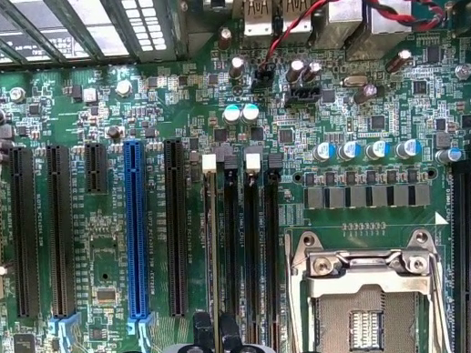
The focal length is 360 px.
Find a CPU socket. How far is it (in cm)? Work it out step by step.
Pixel: (369, 313)
Edge pixels: (290, 319), (444, 315)
Size in pixels = sqrt((444 - 290)**2 + (319 - 315)**2) = 154 px
Actual size ~ 7.5 cm
Depth = focal length * actual size / size in pixels = 360 * 7.5 / 154 = 17.5 cm
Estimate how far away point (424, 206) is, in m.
0.180
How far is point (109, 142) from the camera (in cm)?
19.0
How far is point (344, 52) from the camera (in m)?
0.180
